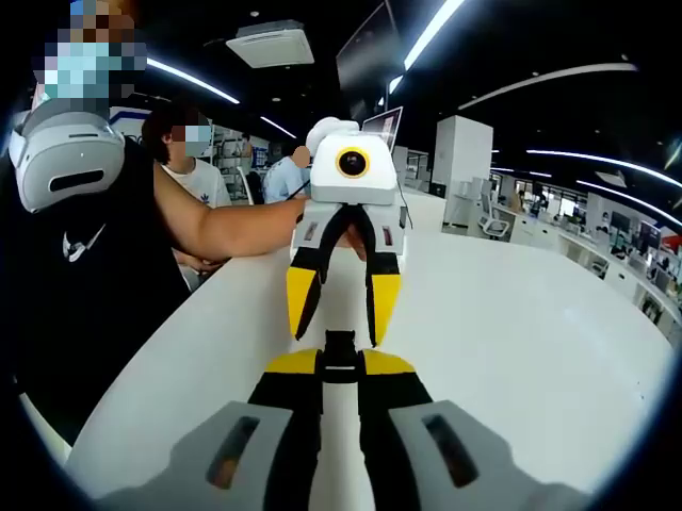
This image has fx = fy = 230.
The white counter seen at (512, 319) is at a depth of 228 millimeters.
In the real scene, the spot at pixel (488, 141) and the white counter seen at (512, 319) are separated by 5348 millimeters, point to point.
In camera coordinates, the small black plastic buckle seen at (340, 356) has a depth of 121 millimeters.
